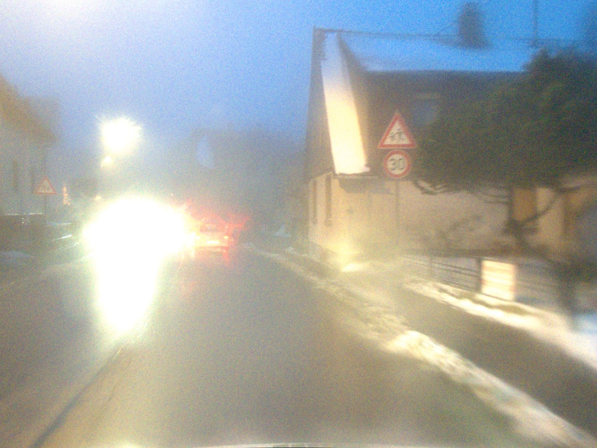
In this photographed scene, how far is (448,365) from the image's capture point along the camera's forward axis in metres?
6.41

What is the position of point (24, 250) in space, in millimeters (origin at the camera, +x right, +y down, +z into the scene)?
(-10196, 944, 22297)

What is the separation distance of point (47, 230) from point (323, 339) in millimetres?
17988

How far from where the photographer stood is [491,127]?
10.3m

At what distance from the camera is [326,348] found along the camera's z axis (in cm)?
725

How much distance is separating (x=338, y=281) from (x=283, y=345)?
650 cm

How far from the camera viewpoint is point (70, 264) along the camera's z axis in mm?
18928

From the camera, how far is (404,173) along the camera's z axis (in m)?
13.2

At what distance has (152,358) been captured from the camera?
6.85m

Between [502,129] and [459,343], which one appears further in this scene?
[502,129]

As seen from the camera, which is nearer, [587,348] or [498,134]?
[587,348]

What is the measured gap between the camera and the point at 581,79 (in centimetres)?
1069

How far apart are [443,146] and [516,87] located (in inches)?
122

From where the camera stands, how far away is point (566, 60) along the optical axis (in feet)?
33.4

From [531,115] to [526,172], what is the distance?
0.87 metres

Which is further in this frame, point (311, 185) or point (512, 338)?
point (311, 185)

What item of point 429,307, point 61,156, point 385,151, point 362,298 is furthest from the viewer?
point 61,156

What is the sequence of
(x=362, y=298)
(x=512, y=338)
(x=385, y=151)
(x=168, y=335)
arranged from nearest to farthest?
(x=512, y=338) < (x=168, y=335) < (x=362, y=298) < (x=385, y=151)

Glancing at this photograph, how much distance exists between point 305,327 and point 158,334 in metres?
2.04

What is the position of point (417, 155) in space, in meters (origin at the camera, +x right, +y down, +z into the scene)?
(2.58, -1.41, 13.11)

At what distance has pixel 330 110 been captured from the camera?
1773 cm

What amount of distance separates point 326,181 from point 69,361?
13.0m

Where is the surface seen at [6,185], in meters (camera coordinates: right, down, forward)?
(-10.89, -1.37, 22.33)
